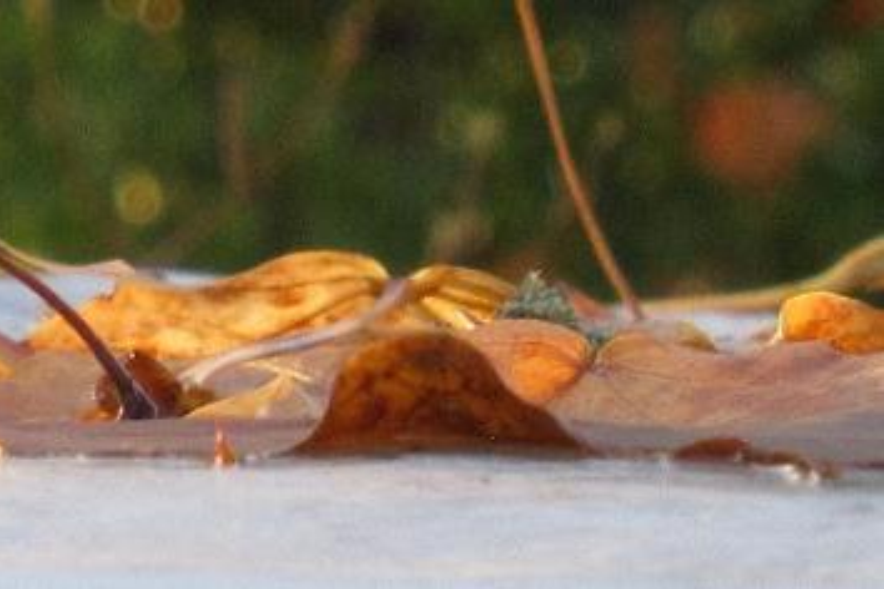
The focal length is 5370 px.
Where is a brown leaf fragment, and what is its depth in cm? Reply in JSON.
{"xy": [225, 308], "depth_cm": 67.3}
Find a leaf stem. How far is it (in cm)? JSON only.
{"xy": [8, 265], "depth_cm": 59.8}
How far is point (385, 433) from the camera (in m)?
0.549
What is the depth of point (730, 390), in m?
0.576
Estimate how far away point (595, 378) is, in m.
0.589
